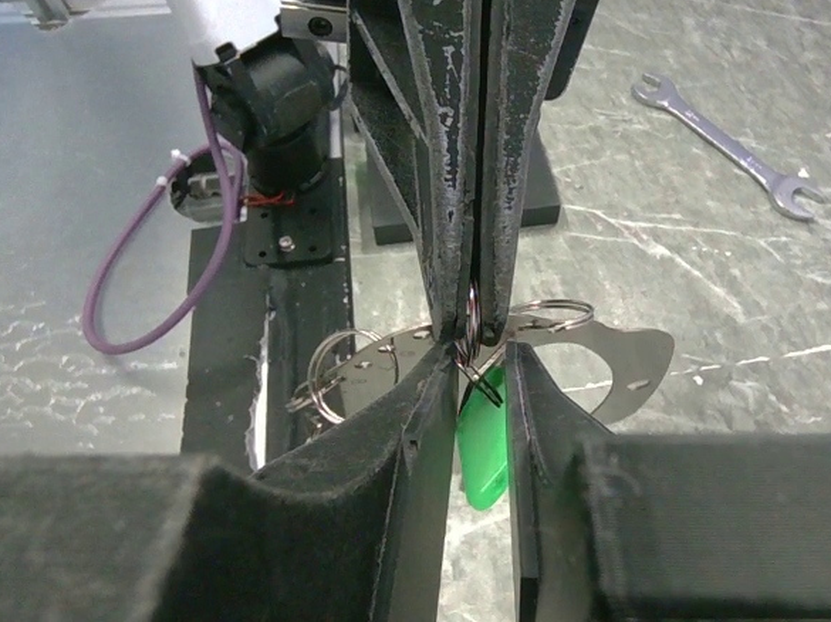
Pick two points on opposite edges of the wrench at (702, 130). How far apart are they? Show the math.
Physical size ≈ 19.3 cm
Edge pixels: (639, 84), (793, 195)
Size in pixels = √((793 - 639)² + (195 - 84)²) = 190 px
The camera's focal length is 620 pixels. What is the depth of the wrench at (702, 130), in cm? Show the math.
Distance = focal length × physical size / size in pixels = 620 × 19.3 / 190 = 63.0 cm
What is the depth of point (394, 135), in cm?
16.0
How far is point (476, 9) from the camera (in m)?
0.115
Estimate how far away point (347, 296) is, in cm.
49.2
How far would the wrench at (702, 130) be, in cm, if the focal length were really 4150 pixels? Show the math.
Distance = focal length × physical size / size in pixels = 4150 × 19.3 / 190 = 421.6 cm
